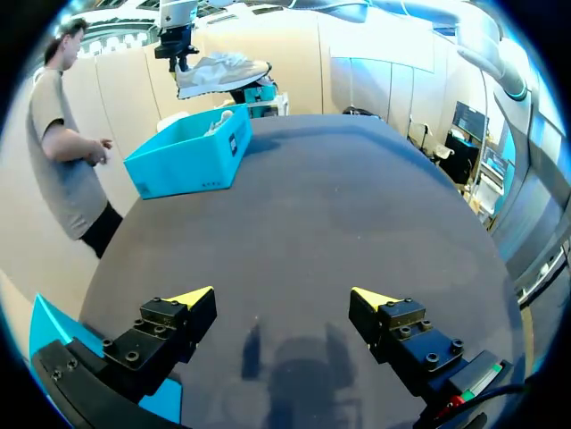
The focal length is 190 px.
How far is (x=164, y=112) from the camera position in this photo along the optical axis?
1.758m

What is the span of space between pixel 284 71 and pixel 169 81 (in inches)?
56.86

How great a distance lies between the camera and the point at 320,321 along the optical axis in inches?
8.38

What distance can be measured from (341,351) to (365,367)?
0.040 meters

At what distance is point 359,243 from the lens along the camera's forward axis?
0.293 metres

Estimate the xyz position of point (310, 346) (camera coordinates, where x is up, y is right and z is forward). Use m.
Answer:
(-0.154, 0.033, 0.191)

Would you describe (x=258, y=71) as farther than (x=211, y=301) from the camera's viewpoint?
Yes

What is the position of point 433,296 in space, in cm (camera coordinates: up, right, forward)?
(-11.8, 23.0, 20.4)

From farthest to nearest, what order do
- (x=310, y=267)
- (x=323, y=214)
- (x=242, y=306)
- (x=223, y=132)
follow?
(x=223, y=132) > (x=323, y=214) > (x=310, y=267) > (x=242, y=306)

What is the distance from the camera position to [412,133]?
1.629 metres

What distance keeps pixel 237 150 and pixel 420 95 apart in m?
2.163

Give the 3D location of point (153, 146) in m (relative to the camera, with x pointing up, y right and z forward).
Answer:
(0.242, -0.429, 0.484)

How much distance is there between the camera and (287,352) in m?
0.187

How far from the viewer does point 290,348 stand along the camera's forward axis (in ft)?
0.628

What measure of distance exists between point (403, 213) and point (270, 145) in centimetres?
46.1

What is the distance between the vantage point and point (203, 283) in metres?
0.262

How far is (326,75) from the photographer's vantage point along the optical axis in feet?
5.512

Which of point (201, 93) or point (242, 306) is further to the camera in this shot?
point (201, 93)

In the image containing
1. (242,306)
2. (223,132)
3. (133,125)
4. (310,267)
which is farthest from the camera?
(133,125)

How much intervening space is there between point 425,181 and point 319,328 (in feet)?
1.517

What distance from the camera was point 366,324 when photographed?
0.081 meters

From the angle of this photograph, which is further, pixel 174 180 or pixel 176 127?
pixel 176 127

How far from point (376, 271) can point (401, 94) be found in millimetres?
2229
